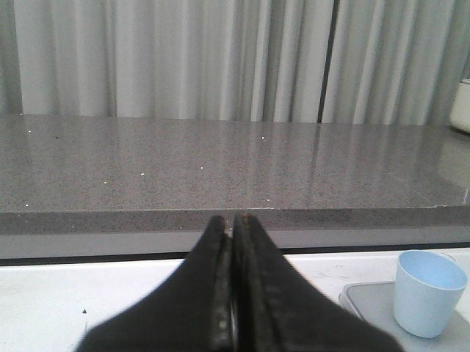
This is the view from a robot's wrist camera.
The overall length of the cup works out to 10.3cm.
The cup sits 42.0cm from the camera.
